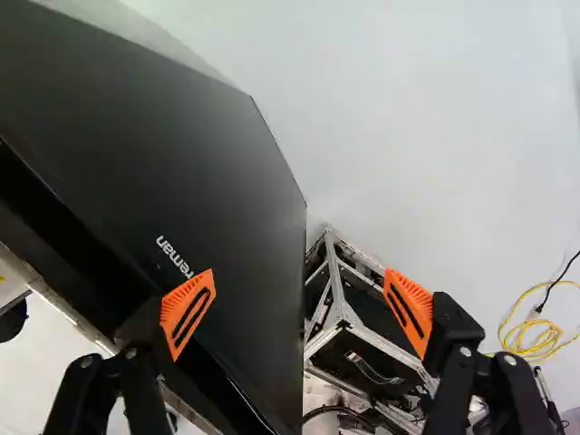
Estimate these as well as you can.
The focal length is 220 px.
<question>How far is the spot at (x=441, y=333) to the spot at (x=443, y=349) (centimeters)? Tell me briefly.</question>
<answer>Best guess: 0.8 centimetres.</answer>
<question>What depth does the camera see the spot at (x=364, y=237) at (centimeters)? Tell me briefly.</question>
<answer>The depth is 98.9 centimetres.</answer>
<question>What distance is the spot at (x=447, y=161) from the camera at (centimeters)? Tell me briefly.</question>
<answer>It's 85.0 centimetres away.</answer>
<question>How far does the spot at (x=443, y=349) lie from the point of view of this shot (centimeters)? Tell me briefly.</question>
<answer>It's roughly 11.0 centimetres from the lens.</answer>
<question>how far away is the spot at (x=520, y=129) from the camera in this shot
I need it in centimeters. Tell me briefly.</question>
<answer>About 80.0 centimetres from the camera.</answer>
<question>Please tell me the depth of the spot at (x=437, y=212) as seen from the camera. I need it in centimeters. Tell me briefly.</question>
<answer>Looks like 93.3 centimetres.</answer>
<question>I need to know which is nearer the camera, the spot at (x=509, y=167) or the spot at (x=441, y=333). Tell me briefly.</question>
<answer>The spot at (x=441, y=333), by the look of it.</answer>
